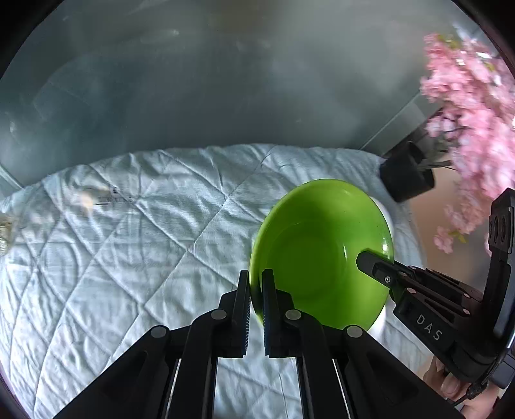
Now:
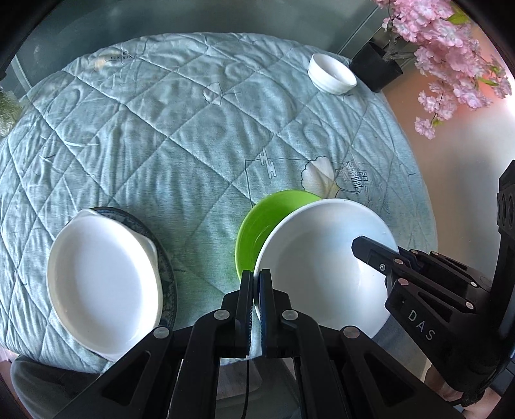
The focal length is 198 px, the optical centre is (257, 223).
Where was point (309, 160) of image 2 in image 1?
hidden
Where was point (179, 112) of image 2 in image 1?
hidden
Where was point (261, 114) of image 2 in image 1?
hidden
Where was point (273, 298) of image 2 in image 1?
on the gripper
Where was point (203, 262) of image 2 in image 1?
out of view
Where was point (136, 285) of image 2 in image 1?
out of view
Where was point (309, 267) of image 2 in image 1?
out of view
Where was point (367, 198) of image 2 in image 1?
hidden
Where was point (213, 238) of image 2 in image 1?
out of view
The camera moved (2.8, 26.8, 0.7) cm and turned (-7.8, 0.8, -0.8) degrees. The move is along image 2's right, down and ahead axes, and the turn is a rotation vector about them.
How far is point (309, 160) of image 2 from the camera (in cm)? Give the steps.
In image 1: hidden, so can't triangulate
Depth ≈ 26.6 cm
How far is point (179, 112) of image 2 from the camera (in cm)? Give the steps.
In image 1: hidden, so can't triangulate
Depth ≈ 22.8 cm
